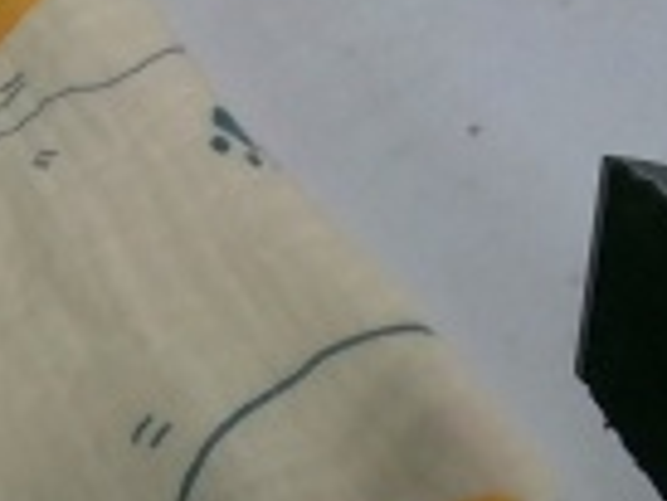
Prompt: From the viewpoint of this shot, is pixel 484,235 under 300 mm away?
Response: Yes

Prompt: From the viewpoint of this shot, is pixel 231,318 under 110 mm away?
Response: No

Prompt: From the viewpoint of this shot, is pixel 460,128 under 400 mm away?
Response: Yes

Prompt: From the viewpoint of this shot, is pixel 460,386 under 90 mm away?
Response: No

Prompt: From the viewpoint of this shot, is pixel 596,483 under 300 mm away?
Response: Yes

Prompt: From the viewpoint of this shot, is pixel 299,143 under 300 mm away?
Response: Yes

